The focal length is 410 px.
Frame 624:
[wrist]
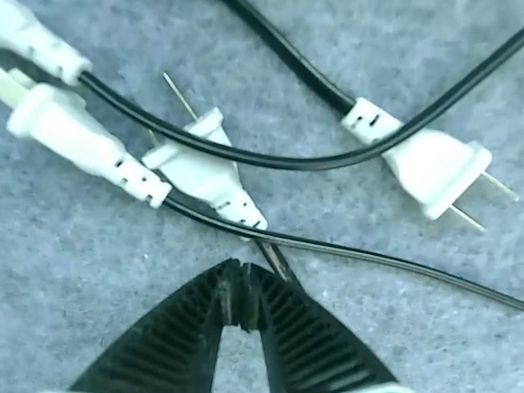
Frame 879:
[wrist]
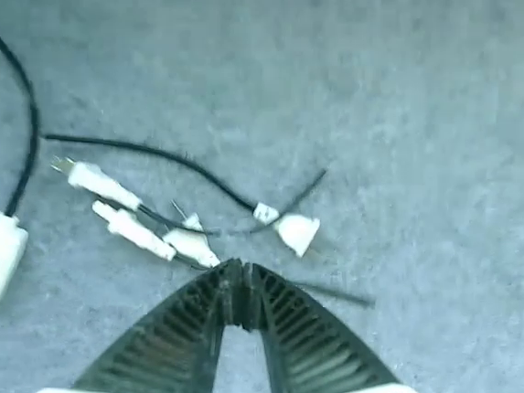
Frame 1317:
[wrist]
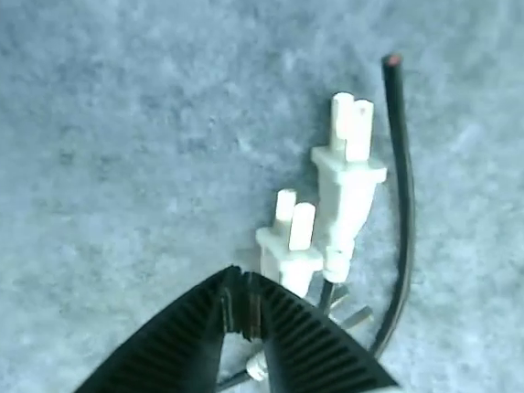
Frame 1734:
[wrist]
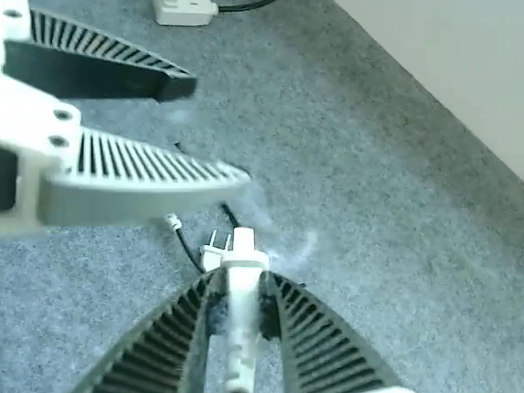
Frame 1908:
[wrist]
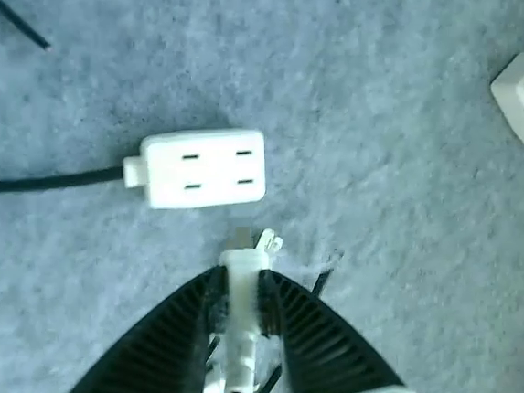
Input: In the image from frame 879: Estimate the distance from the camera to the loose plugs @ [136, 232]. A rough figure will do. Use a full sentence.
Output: In camera coordinates, the loose plugs @ [136, 232] have a depth of 24 cm.
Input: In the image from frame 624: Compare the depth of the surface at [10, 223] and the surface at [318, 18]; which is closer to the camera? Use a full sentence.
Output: Between the surface at [318, 18] and the surface at [10, 223], the nearer to the camera turns out to be the surface at [318, 18].
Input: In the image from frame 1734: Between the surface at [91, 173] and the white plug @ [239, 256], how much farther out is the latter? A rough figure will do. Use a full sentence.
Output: The offset in depth of the white plug @ [239, 256] relative to the surface at [91, 173] is 3 cm.
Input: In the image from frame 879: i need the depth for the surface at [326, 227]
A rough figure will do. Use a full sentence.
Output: Looking through the camera, the surface at [326, 227] is about 26 cm away.
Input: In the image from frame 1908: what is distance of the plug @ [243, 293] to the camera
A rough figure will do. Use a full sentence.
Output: Seen from the camera, the plug @ [243, 293] lies at a depth of 13 cm.
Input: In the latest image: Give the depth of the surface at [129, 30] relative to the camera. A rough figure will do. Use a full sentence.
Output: The surface at [129, 30] lies at roughly 16 cm from the camera.
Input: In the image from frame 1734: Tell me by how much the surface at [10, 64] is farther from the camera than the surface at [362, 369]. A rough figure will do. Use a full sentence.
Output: The surface at [10, 64] sits deeper in the scene than the surface at [362, 369], by 3 cm.
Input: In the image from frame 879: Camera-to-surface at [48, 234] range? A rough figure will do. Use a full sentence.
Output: Along the camera's viewing axis, the surface at [48, 234] is 26 cm out.
